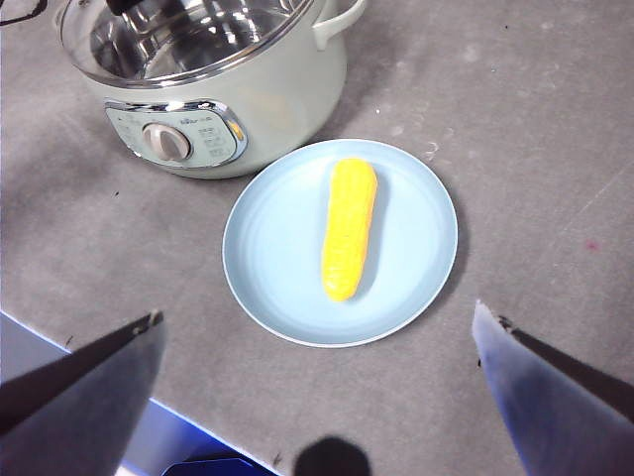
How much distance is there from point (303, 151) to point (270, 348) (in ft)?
0.612

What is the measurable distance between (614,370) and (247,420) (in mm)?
266

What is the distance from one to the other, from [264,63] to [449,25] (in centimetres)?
27.3

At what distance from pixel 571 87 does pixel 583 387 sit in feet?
1.431

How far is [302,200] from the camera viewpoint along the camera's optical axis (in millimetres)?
424

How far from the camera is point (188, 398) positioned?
356 mm

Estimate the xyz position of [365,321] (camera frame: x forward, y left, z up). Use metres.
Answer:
(0.355, -0.032, -0.068)

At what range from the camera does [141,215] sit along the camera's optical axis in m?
0.457

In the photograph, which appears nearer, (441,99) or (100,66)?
(100,66)

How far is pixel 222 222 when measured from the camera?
1.428 ft

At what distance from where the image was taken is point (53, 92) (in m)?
0.585

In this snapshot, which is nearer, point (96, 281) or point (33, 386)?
point (33, 386)

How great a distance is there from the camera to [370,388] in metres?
0.335

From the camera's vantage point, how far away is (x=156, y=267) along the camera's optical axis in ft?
1.389

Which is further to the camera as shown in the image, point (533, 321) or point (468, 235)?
point (468, 235)

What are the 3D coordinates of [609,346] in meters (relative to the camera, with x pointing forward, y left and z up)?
(0.320, -0.203, -0.079)

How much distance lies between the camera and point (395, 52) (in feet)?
1.672
